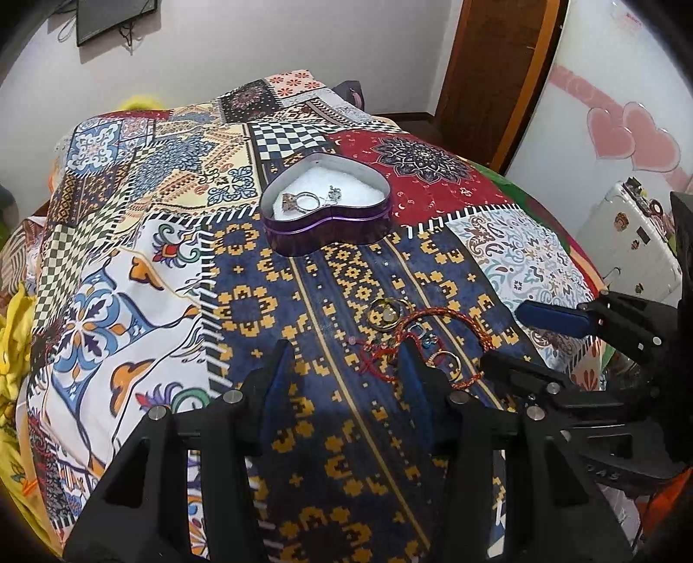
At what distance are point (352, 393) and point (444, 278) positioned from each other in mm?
101

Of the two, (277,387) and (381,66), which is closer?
(277,387)

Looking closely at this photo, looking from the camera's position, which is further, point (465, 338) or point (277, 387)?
point (465, 338)

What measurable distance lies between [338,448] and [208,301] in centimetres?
12.0

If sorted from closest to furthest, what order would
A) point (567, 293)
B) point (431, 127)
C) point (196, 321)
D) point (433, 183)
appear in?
point (196, 321), point (567, 293), point (433, 183), point (431, 127)

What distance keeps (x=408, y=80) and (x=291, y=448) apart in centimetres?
211.8

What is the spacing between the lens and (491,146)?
1427mm

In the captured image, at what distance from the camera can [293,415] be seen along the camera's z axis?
0.116m

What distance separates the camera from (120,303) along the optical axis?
0.125 metres

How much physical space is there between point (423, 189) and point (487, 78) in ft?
5.746

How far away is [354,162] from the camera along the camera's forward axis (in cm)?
21.2

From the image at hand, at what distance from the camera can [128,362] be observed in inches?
4.03

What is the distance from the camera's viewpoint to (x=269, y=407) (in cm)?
7.7

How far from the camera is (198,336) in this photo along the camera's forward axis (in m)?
0.130

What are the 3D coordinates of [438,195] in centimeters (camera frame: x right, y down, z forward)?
(8.5, -7.8, 23.0)

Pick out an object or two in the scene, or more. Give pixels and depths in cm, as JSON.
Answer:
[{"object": "patchwork bed cover", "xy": [130, 269], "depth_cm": 14.5}, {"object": "heart-shaped tin", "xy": [329, 217], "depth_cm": 18.0}]

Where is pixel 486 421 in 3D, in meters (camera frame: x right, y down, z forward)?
(0.040, 0.042, 0.062)

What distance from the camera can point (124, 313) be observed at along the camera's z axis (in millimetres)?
125
